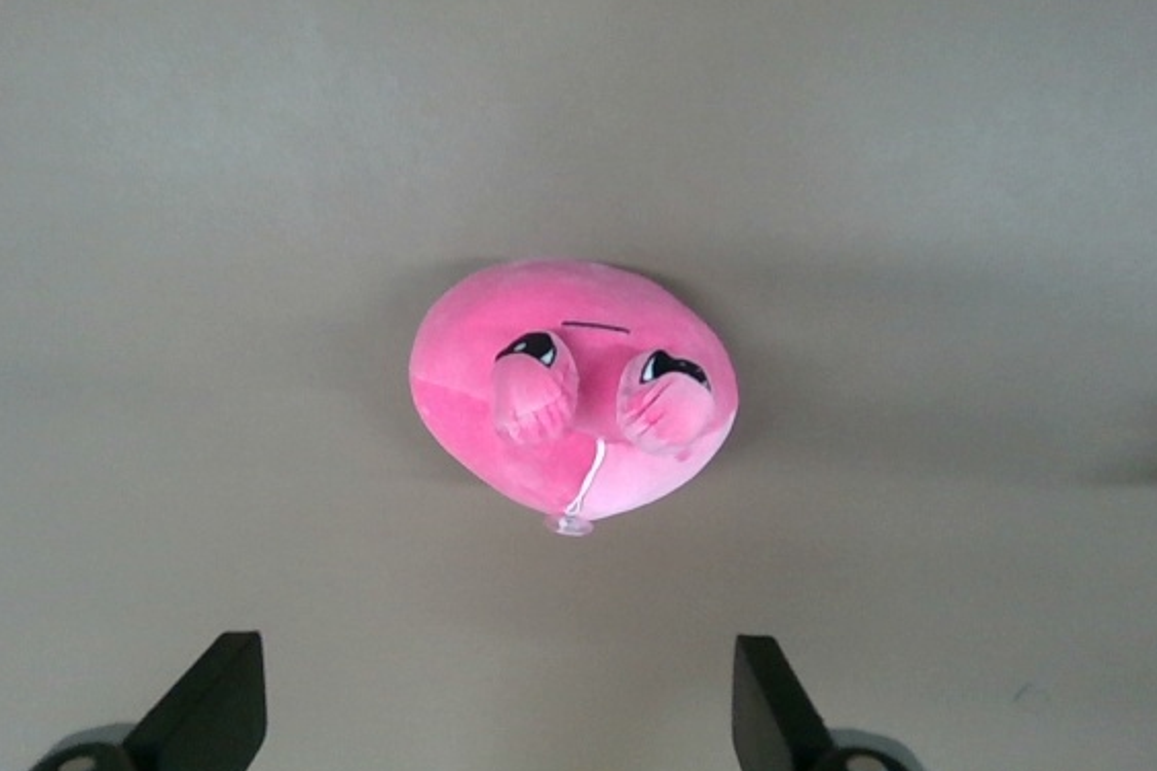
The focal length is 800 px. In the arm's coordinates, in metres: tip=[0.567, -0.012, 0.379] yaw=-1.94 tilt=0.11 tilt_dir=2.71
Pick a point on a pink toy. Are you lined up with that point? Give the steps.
Pink toy: at (568, 381)
Where the gripper would land: (528, 434)
Offset right in the picture: about 0.019 m
Offset up in the picture: about 0.021 m
Picture right, in the arm's axes = (cos(yaw), sin(yaw)) = (cos(-1.94), sin(-1.94)) = (-0.361, -0.933)
Picture up, in the arm's axes = (-sin(yaw), cos(yaw)) = (0.933, -0.361)
Move = offset right * picture right + offset up * picture up = 0.019 * (-0.361, -0.933) + 0.021 * (0.933, -0.361) = (0.013, -0.025) m
New position = tip + move = (0.567, -0.012) + (0.013, -0.025) = (0.580, -0.037) m
Distance to move = sqrt(0.013^2 + (-0.025)^2) = 0.028 m
Lined up (within 0.02 m)? 0.028 >= 0.02, so no
